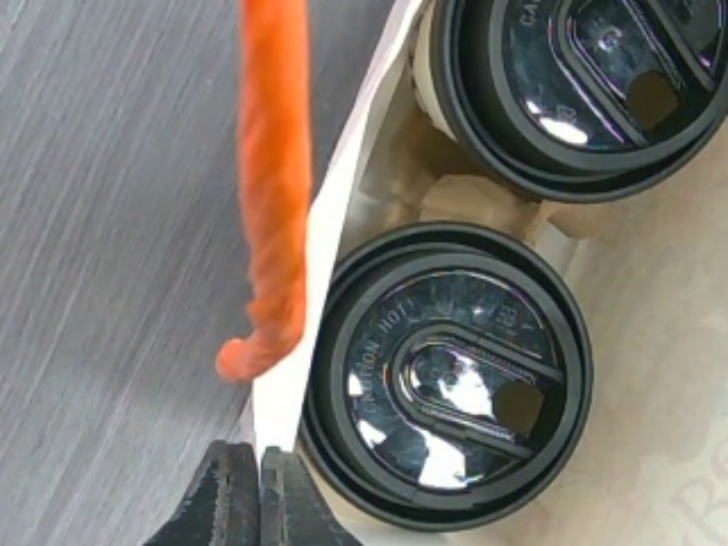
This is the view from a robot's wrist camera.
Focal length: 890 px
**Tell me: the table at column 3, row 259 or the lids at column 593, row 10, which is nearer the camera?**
the lids

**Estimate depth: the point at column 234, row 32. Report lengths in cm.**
~37.1cm

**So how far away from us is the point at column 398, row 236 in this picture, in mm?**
~306mm

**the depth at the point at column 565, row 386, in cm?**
~30.9cm

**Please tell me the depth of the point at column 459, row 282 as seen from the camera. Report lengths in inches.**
~12.1in

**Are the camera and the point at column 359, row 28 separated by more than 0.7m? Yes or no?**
no

